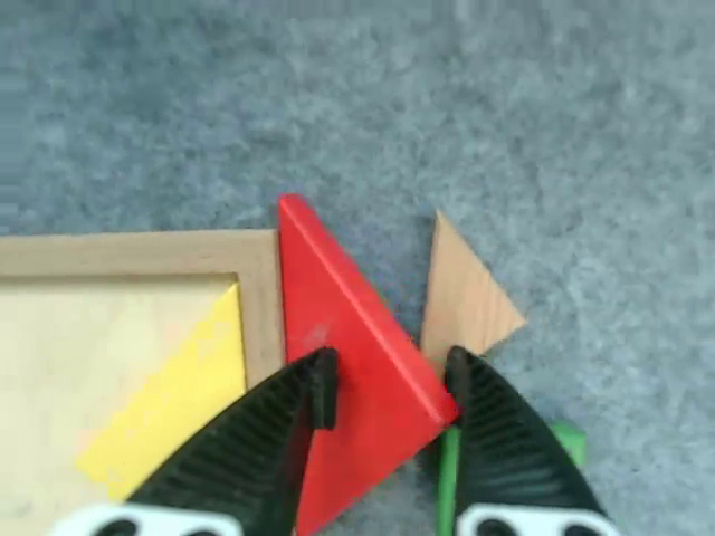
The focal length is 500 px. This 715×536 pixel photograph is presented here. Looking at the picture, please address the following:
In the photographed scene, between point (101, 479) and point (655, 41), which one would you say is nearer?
point (655, 41)

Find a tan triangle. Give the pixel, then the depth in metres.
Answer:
(467, 302), 0.121 metres

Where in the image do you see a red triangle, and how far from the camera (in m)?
(340, 324), 0.118 m

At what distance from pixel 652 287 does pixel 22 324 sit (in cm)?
16.5

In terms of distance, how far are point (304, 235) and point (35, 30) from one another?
87mm

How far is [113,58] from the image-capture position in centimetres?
12.7

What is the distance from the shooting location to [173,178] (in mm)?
131

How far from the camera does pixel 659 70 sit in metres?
0.115

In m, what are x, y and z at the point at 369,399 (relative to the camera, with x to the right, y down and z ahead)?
(0.000, 0.030, 0.116)

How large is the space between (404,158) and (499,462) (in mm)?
73

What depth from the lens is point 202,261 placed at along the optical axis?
0.409 ft

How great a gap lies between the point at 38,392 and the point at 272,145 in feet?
0.313

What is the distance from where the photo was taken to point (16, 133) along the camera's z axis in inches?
5.22

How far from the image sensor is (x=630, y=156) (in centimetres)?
11.9

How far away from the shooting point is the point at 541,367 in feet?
0.424

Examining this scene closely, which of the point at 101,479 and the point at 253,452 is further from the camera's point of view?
the point at 101,479

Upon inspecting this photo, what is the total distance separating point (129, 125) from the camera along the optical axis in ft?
0.425

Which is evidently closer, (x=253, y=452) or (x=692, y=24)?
(x=253, y=452)

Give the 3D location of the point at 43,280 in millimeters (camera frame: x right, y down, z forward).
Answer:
(-87, 3, 134)
